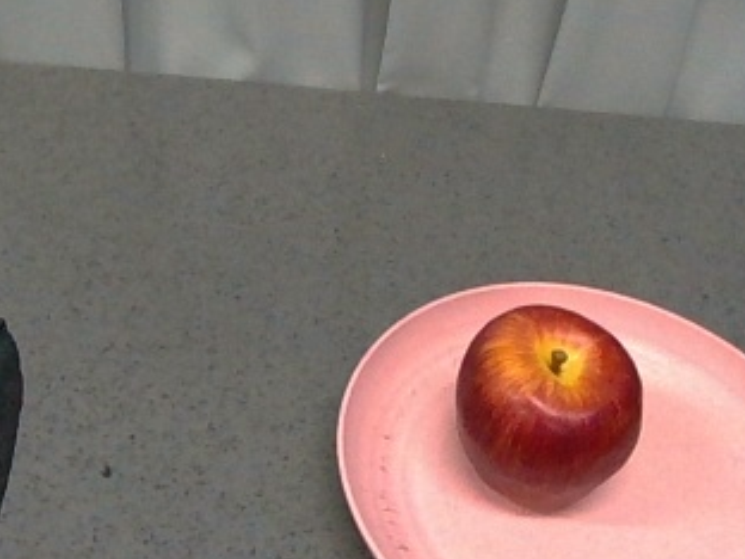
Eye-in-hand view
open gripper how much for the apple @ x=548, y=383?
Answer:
That'd be about 7.8 cm.
